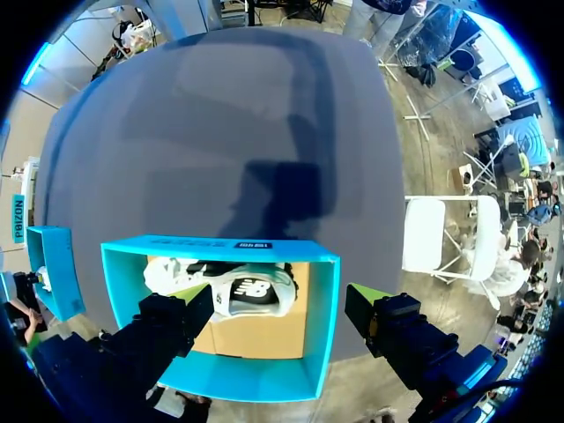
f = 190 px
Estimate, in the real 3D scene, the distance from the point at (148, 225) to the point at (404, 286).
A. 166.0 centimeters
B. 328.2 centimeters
A

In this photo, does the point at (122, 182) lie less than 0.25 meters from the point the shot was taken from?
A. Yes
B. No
B

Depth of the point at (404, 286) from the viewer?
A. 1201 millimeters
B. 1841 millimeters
A

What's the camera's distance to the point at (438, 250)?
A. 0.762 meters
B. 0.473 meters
A

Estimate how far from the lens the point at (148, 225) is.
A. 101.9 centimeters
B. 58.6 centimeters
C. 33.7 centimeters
C

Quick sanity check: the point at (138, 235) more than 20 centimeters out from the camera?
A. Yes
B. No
A

